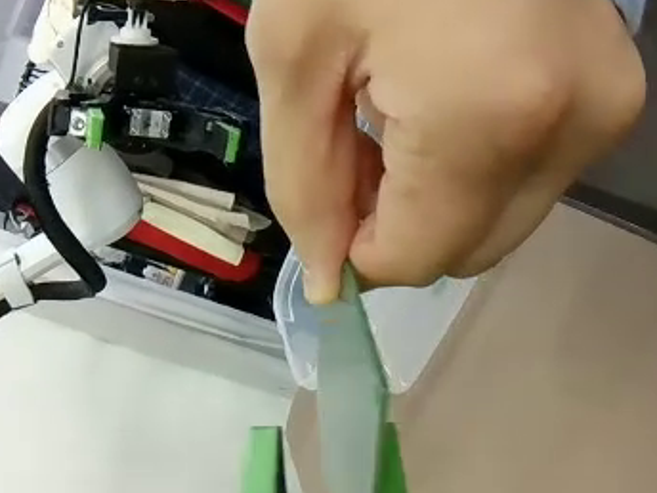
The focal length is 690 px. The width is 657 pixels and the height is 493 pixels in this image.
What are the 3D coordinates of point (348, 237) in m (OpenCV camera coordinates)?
(0.005, -0.002, 0.174)

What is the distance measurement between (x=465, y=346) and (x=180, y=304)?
5.322 ft

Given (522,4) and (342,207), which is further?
(342,207)

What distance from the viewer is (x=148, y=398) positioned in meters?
1.76

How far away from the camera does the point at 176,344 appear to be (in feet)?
6.08

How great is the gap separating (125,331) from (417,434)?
1371 mm

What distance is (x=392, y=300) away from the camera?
0.55 m

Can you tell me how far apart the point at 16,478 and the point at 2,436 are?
0.14 meters

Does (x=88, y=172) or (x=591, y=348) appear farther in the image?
(x=88, y=172)

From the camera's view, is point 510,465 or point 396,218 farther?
point 510,465

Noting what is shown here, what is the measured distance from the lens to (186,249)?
1.90m

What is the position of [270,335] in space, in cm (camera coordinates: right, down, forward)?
(-18.6, 28.4, 219.1)

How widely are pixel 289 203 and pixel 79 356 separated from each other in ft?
5.50

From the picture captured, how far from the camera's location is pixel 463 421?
0.52 metres

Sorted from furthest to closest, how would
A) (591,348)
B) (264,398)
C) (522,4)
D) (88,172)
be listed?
(264,398), (88,172), (591,348), (522,4)

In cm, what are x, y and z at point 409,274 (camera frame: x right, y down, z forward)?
(2.0, 0.7, 16.8)

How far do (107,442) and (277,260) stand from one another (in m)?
0.71

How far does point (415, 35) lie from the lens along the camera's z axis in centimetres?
13.2

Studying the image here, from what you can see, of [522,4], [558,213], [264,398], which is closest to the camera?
[522,4]

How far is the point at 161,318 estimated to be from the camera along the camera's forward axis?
1.95m

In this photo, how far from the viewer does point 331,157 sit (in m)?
0.16

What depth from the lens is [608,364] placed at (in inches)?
15.95

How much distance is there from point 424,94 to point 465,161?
0.02 meters
